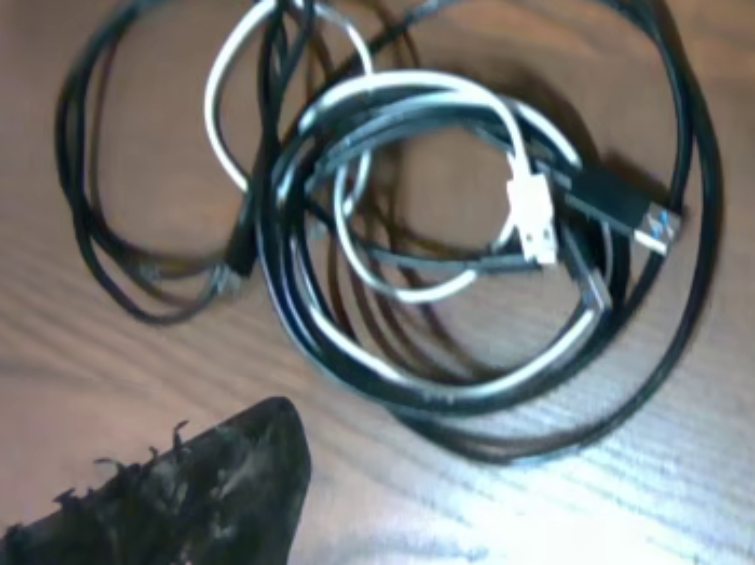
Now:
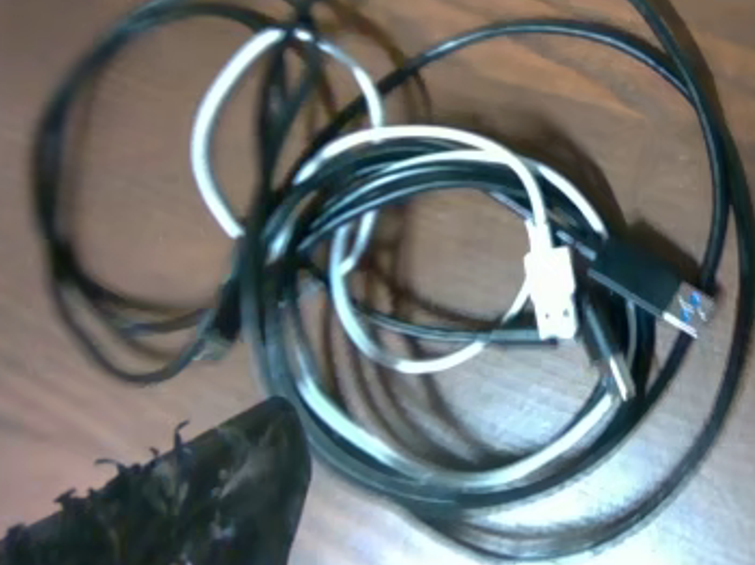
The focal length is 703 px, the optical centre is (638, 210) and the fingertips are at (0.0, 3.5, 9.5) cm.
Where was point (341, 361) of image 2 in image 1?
[347, 294]
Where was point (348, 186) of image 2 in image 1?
[343, 130]
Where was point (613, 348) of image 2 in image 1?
[591, 267]
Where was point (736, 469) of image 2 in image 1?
[708, 371]
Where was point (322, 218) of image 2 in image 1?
[322, 160]
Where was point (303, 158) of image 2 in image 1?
[302, 110]
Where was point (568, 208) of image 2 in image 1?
[545, 142]
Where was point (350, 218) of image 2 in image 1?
[348, 160]
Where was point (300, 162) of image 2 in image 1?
[301, 113]
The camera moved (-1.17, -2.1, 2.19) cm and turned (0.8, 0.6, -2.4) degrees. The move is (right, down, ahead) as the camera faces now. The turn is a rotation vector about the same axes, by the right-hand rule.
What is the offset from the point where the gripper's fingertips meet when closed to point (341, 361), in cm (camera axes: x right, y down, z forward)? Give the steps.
In image 1: (347, 294)
Lens distortion: small
Without the rotation = (347, 294) rotated by (-0.8, -0.6, 2.4) degrees = (334, 292)
Disparity in y = 292 − 361 = -69 px
Pixels from centre = 292 − 210 = 82 px
Depth = (focal length × move down − pixels from centre × move ahead) / disparity = (703 × (-2.1) − 82 × 2.19) / (-69) = (-1476.3 − 179.58) / (-69) = -1655.88 / (-69) = 24.0 cm
Right of the camera = (x − centre x) × depth / focal length = (341 − 638) × 24.0 / 703 = -10.1 cm
Down from the camera = (y − centre y) × depth / focal length = (361 − 210) × 24.0 / 703 = 5.2 cm
Offset = (right, down, depth) − fingertips = (-10.1, 5.2, 24.0) − (0.0, 3.5, 9.5) = (-10.1, 1.7, 14.5) cm
If I closed now, would that point be between the fingertips? no
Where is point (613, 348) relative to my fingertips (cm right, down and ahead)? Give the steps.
In image 1: (591, 267)
Lens distortion: small
Without the rotation = (591, 267) rotated by (-0.8, -0.6, 2.4) degrees = (581, 275)
Disparity in y = 275 − 348 = -73 px
Pixels from centre = 275 − 210 = 65 px
Depth = (focal length × move down − pixels from centre × move ahead) / disparity = (703 × (-2.1) − 65 × 2.19) / (-73) = (-1476.3 − 142.35) / (-73) = -1618.65 / (-73) = 22.2 cm
Right of the camera = (x − centre x) × depth / focal length = (613 − 638) × 22.2 / 703 = -0.8 cm
Down from the camera = (y − centre y) × depth / focal length = (348 − 210) × 22.2 / 703 = 4.4 cm
Offset = (right, down, depth) − fingertips = (-0.8, 4.4, 22.2) − (0.0, 3.5, 9.5) = (-0.8, 0.9, 12.7) cm
If I closed now, would that point be between the fingertips? no
